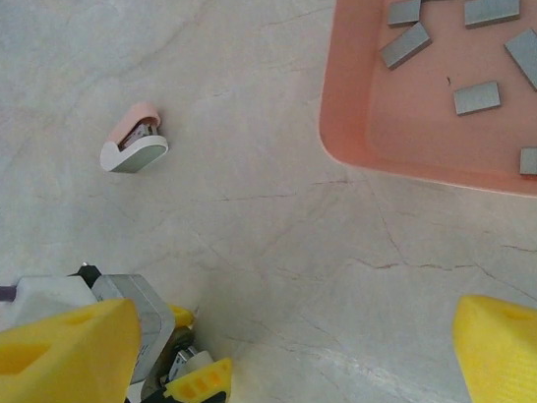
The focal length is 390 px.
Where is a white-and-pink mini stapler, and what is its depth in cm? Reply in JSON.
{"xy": [133, 143], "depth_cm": 30.8}
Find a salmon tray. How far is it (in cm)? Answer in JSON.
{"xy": [371, 122], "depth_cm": 22.2}
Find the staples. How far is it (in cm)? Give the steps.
Pixel: (477, 97)
Edge pixels: (473, 85), (479, 110)
Span in pixels = √((479 − 473)² + (110 − 85)²) = 26 px
True span ≈ 1.3 cm
Depth = focal length × true span ÷ span in pixels = 390 × 1.3 ÷ 26 = 19.5 cm
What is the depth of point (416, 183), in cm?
20.8
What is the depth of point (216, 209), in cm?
29.1
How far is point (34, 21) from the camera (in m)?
0.486
